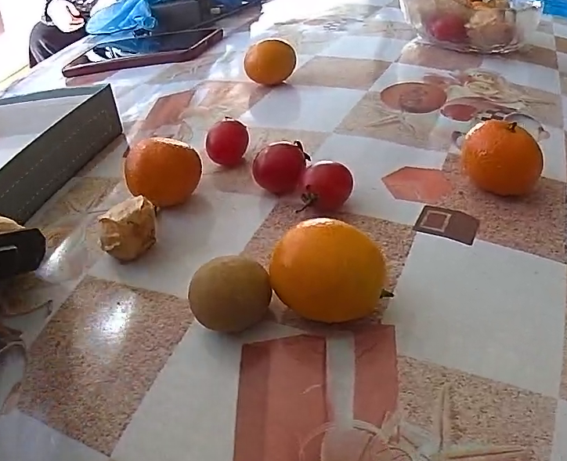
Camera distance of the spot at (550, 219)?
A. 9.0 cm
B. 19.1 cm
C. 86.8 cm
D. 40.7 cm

B. 19.1 cm

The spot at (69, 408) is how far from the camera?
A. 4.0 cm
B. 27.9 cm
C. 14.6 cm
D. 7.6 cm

C. 14.6 cm

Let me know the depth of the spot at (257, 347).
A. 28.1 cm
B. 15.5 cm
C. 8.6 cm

B. 15.5 cm

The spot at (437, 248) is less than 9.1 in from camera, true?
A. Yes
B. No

A. Yes

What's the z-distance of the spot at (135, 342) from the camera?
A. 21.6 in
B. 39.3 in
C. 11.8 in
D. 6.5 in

D. 6.5 in

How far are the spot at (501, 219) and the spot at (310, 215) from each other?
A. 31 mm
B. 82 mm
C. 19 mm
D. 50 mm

B. 82 mm

